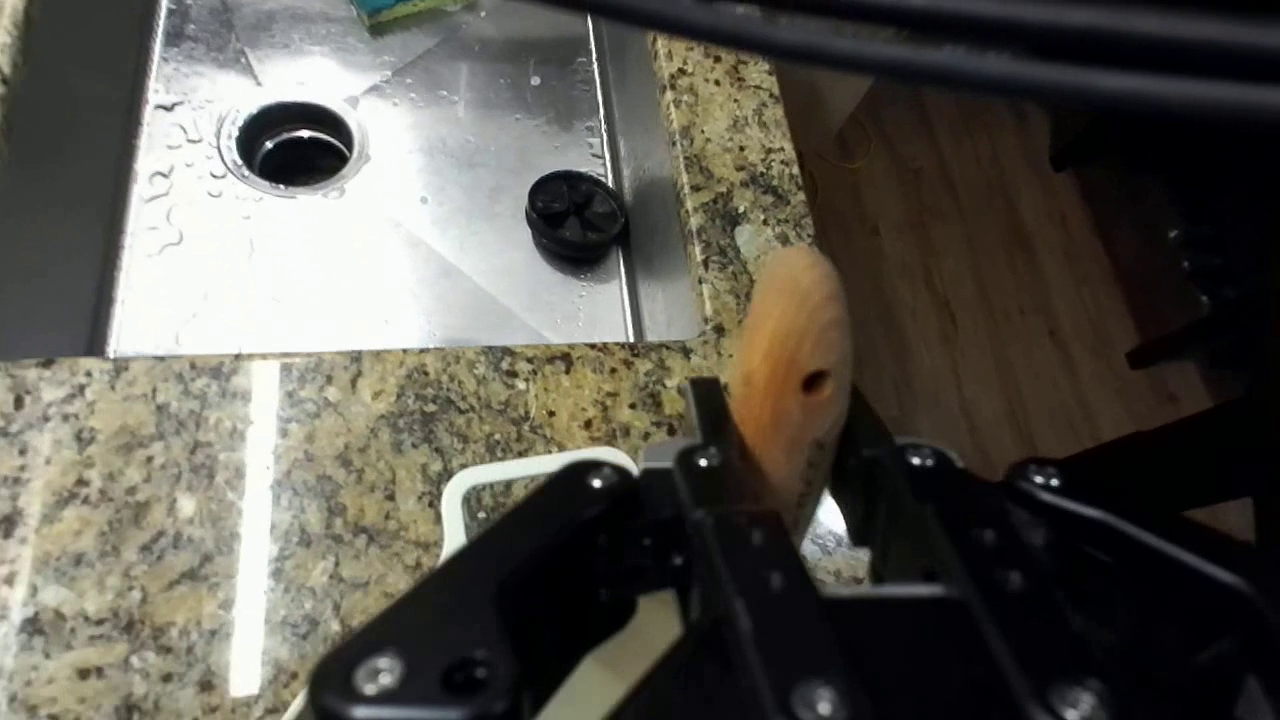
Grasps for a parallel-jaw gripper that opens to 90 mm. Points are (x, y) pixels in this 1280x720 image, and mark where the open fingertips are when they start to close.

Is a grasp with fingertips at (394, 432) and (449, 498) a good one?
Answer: No

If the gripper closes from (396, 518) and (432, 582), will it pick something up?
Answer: No

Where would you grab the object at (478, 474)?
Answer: [[456, 460], [512, 527]]

